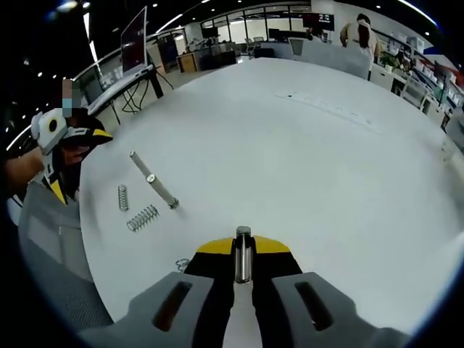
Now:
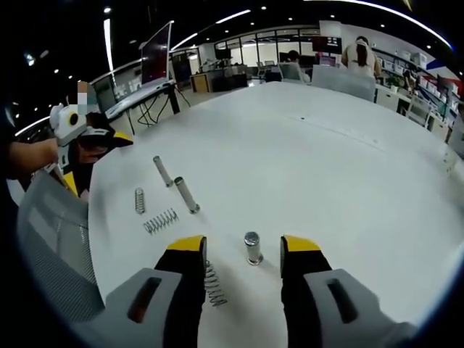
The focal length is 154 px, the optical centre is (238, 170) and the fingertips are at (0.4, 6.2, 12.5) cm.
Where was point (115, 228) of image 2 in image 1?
[105, 226]
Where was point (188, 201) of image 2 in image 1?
[165, 196]
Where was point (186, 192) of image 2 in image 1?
[161, 188]
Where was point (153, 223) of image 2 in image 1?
[136, 221]
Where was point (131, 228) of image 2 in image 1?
[117, 227]
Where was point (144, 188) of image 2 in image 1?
[127, 184]
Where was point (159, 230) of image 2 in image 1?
[142, 228]
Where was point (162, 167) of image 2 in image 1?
[140, 162]
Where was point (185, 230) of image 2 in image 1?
[167, 227]
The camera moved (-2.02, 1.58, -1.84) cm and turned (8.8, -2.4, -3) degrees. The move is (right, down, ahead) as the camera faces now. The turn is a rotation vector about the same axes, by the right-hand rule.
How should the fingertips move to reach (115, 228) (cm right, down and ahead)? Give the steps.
In image 1: (105, 226)
Lens distortion: too large to triangulate
Estimated depth ≈ 18.5 cm
Right of the camera ≈ -20.8 cm
Down from the camera ≈ 9.7 cm
Offset = (right, down, depth) - fingertips = (-20.8, 9.7, 18.5) - (0.4, 6.2, 12.5) = (-21.2, 3.5, 6.0) cm
If I closed now, would that point be between the fingertips? no
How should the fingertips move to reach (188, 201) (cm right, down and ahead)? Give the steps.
In image 1: (165, 196)
Lens distortion: too large to triangulate
Estimated depth ≈ 18.6 cm
Right of the camera ≈ -6.4 cm
Down from the camera ≈ 3.9 cm
Offset = (right, down, depth) - fingertips = (-6.4, 3.9, 18.6) - (0.4, 6.2, 12.5) = (-6.8, -2.3, 6.1) cm
If I closed now, would that point be between the fingertips? no
